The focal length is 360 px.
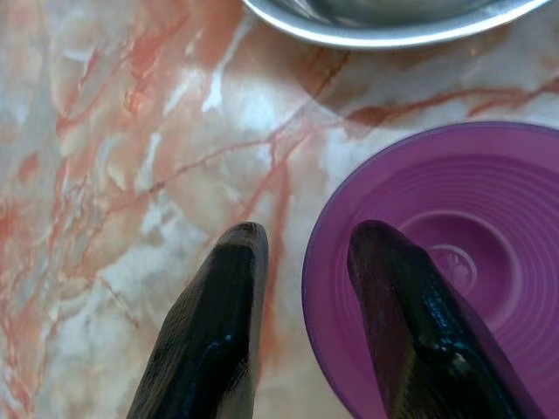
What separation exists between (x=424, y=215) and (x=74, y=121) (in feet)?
0.806

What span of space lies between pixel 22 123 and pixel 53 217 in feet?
0.303

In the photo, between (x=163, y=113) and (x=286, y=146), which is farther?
(x=163, y=113)

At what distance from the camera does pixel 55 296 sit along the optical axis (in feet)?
0.799

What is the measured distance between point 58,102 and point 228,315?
0.914ft

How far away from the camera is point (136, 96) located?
23.1 cm

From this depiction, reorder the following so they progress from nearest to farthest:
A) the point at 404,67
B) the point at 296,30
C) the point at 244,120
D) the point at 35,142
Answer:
the point at 296,30, the point at 404,67, the point at 244,120, the point at 35,142

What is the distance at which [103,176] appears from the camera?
0.235 metres

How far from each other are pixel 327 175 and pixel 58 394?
230 mm

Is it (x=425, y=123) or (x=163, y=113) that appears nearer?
(x=425, y=123)

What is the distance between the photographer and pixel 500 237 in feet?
0.484

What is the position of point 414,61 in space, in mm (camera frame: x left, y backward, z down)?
(-59, -162, -68)

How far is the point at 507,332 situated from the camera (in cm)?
14.3

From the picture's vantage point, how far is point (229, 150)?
0.646ft

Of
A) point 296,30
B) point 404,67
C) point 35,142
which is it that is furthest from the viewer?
point 35,142

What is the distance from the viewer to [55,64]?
0.890ft

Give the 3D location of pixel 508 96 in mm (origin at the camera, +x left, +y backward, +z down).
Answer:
(-92, -145, -47)

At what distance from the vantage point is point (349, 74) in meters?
0.174

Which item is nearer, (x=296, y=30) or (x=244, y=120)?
(x=296, y=30)

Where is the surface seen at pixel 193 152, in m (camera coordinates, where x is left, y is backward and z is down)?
(0.054, -0.207, -0.034)

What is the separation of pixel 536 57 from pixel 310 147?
0.101 metres

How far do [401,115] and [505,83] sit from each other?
4.2 centimetres

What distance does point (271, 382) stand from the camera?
0.174m
